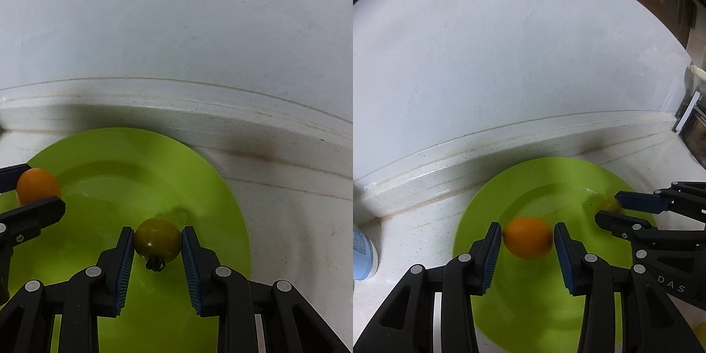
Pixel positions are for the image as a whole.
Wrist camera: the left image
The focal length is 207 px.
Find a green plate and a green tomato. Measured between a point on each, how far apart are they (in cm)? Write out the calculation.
Green plate: pixel (225, 188), depth ≈ 14.9 cm
Green tomato: pixel (158, 244), depth ≈ 10.9 cm
Gap in the image plane ≈ 5.8 cm
Depth gap = 14.9 − 10.9 = 4.0 cm
Distance = √(gap in the image plane² + depth gap²) = √(5.8² + 4.0²) = 7.0 cm
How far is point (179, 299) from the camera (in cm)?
12.0
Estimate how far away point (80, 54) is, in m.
0.147
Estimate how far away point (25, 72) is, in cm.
16.8
